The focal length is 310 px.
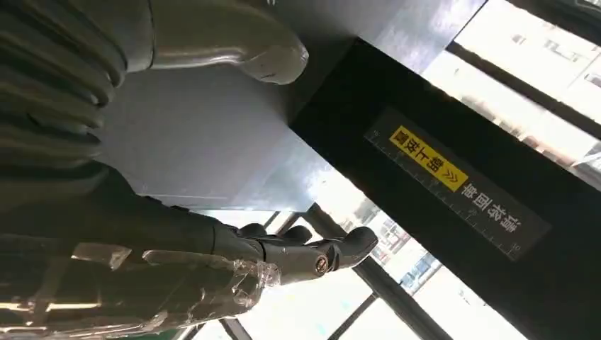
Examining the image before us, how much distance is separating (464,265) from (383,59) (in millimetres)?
253

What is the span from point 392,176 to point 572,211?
0.550ft

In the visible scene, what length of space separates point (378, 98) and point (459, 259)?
0.203 m

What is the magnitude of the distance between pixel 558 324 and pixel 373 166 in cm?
22.7

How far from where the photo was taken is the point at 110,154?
238mm

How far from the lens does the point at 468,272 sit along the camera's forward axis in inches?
12.41

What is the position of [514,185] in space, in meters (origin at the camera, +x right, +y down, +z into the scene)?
(0.214, 0.013, 0.306)

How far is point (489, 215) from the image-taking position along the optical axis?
1.024ft

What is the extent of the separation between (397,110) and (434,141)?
5.5 cm

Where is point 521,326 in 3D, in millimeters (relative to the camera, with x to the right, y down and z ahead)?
(211, 149, 292)

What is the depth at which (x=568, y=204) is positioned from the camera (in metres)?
0.286

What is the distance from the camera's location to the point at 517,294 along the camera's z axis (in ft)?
0.970

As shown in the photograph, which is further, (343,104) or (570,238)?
(343,104)

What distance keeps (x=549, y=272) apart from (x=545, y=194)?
0.074 meters

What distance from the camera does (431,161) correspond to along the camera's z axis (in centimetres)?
34.1

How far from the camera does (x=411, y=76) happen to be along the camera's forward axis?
0.359m

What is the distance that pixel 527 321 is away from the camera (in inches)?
11.44

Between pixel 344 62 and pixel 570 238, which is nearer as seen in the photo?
pixel 570 238

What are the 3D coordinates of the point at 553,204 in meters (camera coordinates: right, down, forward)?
(0.242, 0.031, 0.291)

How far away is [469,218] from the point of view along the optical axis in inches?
12.57
